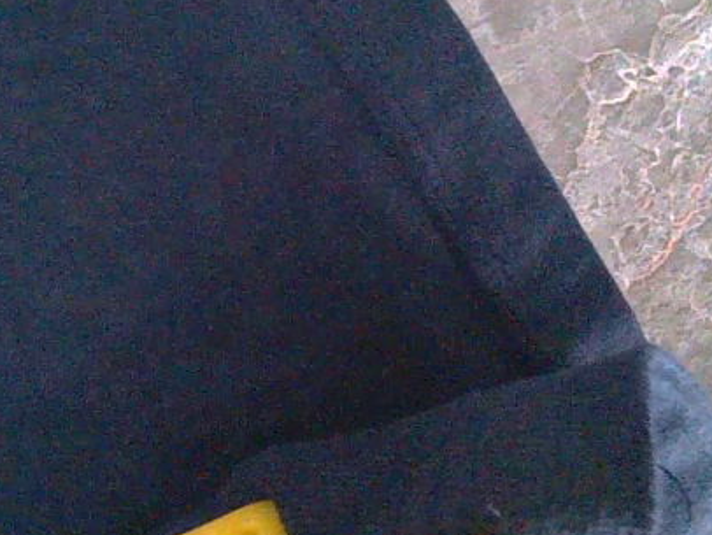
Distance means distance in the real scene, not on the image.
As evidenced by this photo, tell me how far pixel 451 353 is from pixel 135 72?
84 mm

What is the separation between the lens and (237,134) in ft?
0.437

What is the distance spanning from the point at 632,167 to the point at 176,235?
0.301 feet

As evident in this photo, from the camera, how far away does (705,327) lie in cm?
14.7

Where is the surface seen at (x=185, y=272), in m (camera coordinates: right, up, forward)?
(-0.035, -0.001, 0.137)

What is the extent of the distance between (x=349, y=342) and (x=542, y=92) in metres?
0.062

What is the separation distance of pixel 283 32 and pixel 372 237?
43 millimetres

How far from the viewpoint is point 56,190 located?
0.434ft

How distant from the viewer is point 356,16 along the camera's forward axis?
131 mm

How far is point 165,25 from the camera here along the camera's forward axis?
0.422 feet

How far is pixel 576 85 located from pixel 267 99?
0.060m

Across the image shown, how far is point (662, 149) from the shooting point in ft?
0.458

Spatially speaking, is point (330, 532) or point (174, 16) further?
point (174, 16)

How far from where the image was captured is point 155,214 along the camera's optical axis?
0.134 metres

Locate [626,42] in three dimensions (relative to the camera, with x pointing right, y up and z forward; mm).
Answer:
(52, 43, 135)

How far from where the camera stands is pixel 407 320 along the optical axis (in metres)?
0.140

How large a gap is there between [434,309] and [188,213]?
0.053m

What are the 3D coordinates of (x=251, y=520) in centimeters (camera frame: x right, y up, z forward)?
(-1.3, -3.1, 8.2)

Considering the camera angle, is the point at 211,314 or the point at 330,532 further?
the point at 211,314

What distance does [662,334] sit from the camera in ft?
0.480
